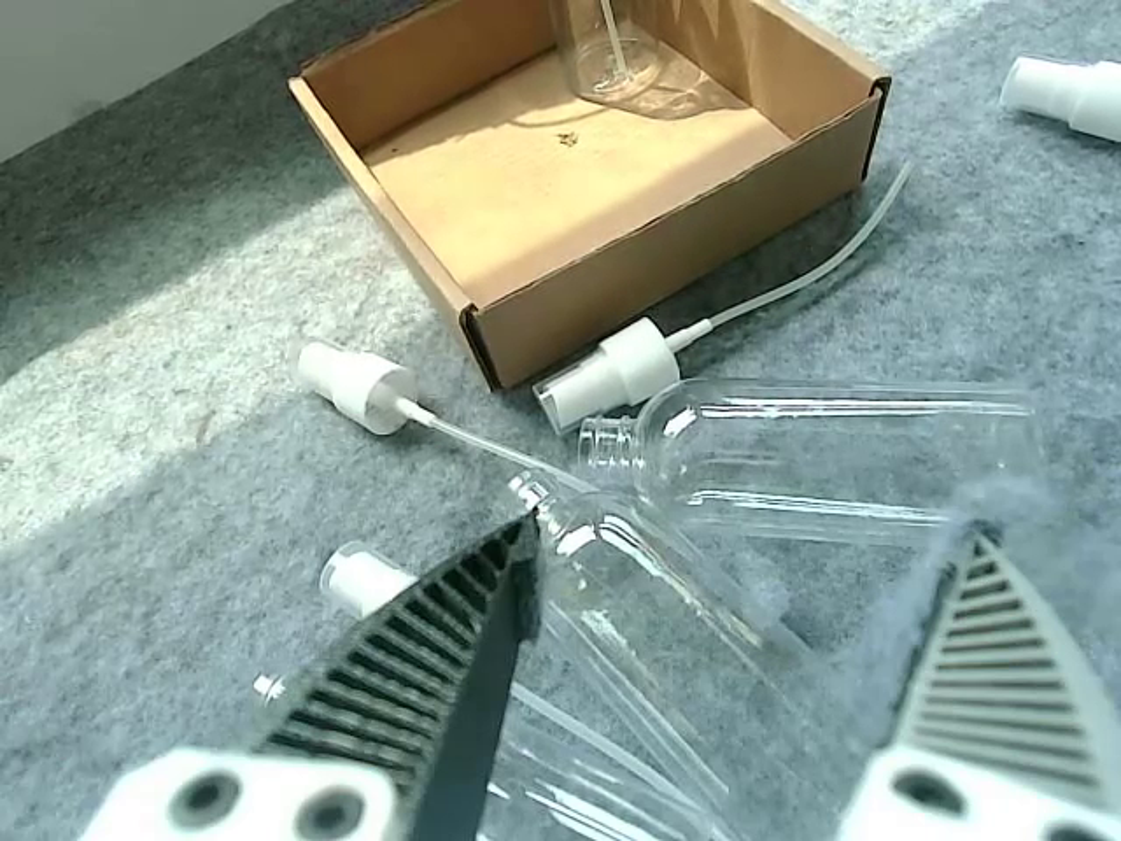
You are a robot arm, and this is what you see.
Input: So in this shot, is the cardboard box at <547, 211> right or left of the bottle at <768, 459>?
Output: Left.
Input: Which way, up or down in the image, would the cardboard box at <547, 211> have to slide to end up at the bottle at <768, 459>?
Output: Down.
